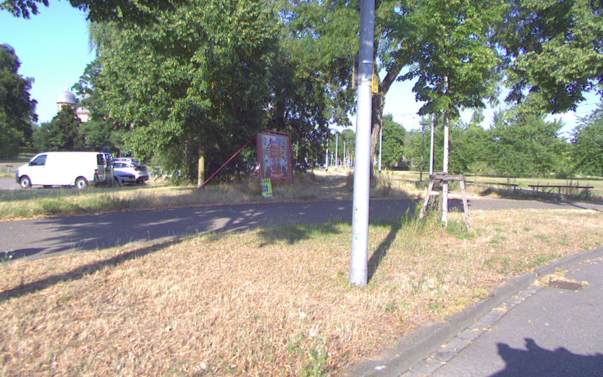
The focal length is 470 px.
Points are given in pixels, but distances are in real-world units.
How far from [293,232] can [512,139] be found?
61459 mm

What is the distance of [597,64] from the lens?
1414 centimetres

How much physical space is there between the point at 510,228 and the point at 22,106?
237 feet

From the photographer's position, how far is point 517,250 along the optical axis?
8059mm

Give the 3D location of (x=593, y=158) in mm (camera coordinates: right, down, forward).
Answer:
(35632, -3619, 59889)

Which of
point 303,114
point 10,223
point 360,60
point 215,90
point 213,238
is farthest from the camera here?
point 303,114

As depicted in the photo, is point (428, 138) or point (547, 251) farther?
point (428, 138)

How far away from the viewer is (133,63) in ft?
46.7

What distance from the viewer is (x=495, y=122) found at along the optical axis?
65331 millimetres

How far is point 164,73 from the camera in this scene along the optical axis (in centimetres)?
1415

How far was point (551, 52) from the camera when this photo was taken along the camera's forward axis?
59.1ft

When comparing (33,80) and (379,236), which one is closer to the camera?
(379,236)

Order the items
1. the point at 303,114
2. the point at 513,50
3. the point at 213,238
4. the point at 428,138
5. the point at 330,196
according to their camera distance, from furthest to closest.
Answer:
the point at 428,138
the point at 303,114
the point at 513,50
the point at 330,196
the point at 213,238

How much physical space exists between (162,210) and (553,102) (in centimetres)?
1321

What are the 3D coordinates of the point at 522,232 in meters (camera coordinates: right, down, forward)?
(4.82, 0.92, 10.69)

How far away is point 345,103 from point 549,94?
9.79 m

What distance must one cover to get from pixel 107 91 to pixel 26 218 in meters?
7.85

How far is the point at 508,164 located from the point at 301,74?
4608cm

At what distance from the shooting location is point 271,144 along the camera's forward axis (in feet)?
57.0

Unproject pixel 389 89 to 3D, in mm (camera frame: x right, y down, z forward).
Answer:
(4244, -4659, 22935)

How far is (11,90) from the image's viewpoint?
62280mm

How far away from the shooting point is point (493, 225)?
11.9 metres

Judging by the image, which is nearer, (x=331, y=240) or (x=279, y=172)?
(x=331, y=240)
